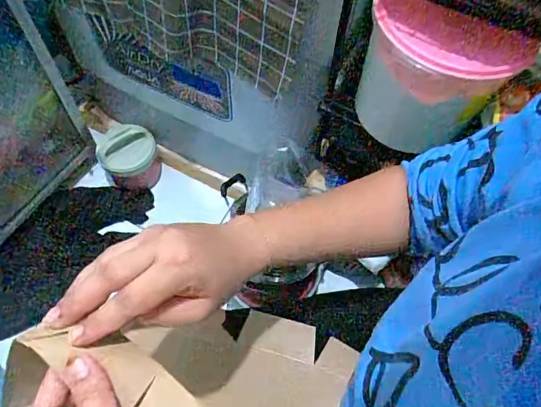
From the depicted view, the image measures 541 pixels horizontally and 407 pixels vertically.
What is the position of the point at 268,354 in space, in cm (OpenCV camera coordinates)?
(-0.2, 16.7, 48.6)

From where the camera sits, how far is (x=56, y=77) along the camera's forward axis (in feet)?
3.143

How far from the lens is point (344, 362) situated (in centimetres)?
46.4

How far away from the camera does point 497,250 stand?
0.275 meters

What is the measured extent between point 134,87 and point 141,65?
0.338 ft

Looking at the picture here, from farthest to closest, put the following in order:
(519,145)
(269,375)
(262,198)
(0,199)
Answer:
1. (0,199)
2. (262,198)
3. (269,375)
4. (519,145)

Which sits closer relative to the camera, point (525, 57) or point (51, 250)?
point (525, 57)

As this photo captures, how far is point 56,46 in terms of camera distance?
100.5 cm

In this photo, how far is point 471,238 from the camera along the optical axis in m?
0.305

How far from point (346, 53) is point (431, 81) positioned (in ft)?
0.483

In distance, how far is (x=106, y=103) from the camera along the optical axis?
3.725 feet

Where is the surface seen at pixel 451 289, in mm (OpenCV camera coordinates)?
(124, 59, 301)

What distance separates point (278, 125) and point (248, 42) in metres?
0.154

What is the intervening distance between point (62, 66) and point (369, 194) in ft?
3.037

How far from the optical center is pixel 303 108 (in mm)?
743

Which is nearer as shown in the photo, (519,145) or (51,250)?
(519,145)

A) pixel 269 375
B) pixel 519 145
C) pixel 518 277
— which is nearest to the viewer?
pixel 518 277

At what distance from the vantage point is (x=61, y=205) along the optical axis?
1094mm

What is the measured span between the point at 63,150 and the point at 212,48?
1.637 ft

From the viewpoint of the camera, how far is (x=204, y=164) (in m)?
1.144

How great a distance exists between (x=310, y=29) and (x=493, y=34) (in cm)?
24.7

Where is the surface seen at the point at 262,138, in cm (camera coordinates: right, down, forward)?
(-1.5, -13.1, 89.0)
